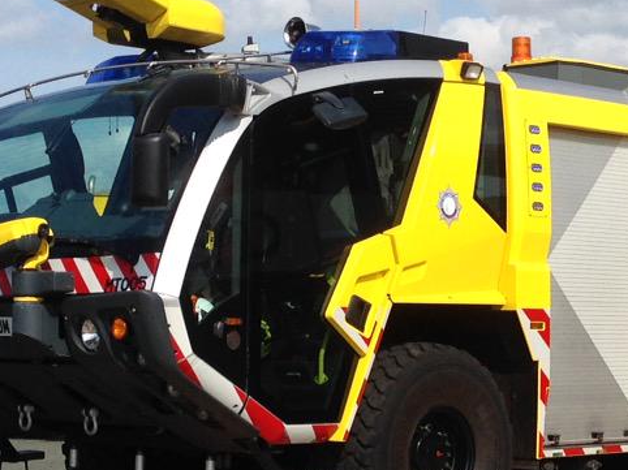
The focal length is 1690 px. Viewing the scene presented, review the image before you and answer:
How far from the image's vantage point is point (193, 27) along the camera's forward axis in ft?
34.7

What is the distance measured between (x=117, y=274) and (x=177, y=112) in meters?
0.98

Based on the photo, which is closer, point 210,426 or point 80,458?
point 210,426

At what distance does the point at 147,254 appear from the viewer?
860cm

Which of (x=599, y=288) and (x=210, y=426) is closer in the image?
(x=210, y=426)

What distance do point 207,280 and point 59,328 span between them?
82 cm

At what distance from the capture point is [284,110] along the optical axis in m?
9.17

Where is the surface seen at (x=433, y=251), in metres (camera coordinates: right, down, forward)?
(0.68, 0.10, 9.58)

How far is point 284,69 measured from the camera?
30.5ft

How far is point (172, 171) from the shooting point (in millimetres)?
8807

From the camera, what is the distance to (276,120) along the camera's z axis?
9134 mm

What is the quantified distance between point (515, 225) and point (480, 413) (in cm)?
114

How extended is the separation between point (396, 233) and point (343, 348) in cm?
72

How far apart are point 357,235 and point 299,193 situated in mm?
429

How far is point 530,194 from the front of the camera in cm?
1010

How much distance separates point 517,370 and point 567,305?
1.79 feet

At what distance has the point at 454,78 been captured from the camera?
9.87 meters

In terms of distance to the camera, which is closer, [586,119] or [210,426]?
[210,426]

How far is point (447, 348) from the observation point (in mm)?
9707

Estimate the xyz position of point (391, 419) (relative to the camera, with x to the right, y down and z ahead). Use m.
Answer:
(0.43, 1.02, 9.25)

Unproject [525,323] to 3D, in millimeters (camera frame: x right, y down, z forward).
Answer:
(1268, 531, 10050)
